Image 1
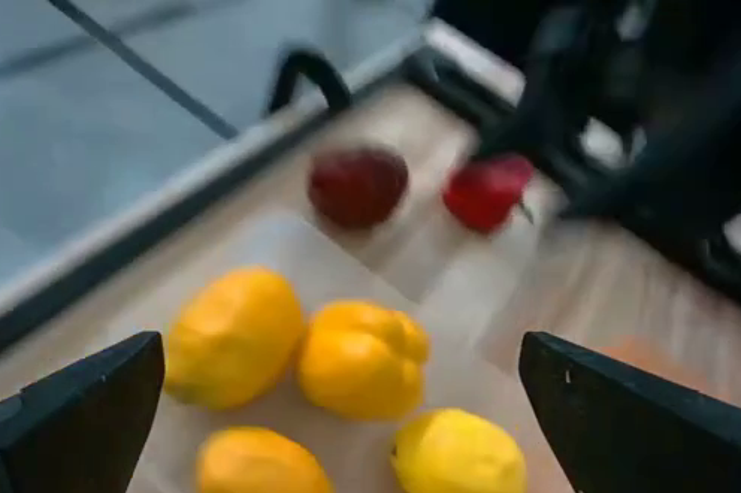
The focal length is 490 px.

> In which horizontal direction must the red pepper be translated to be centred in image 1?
left
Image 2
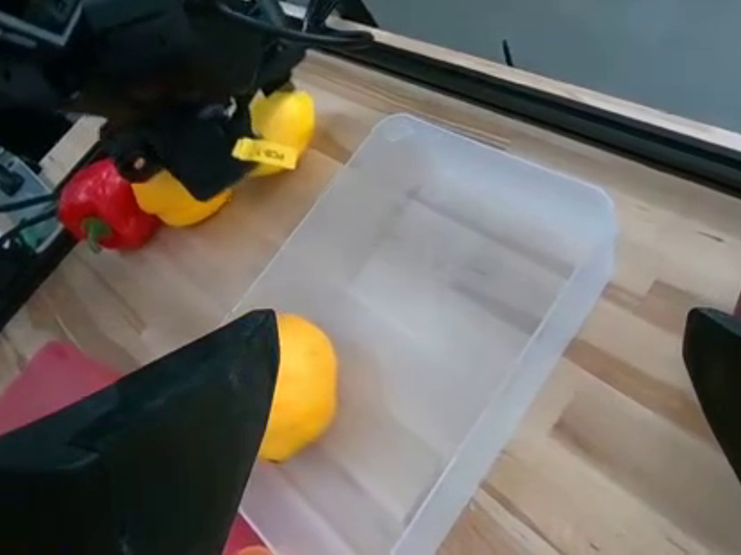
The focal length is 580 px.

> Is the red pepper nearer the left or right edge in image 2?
left
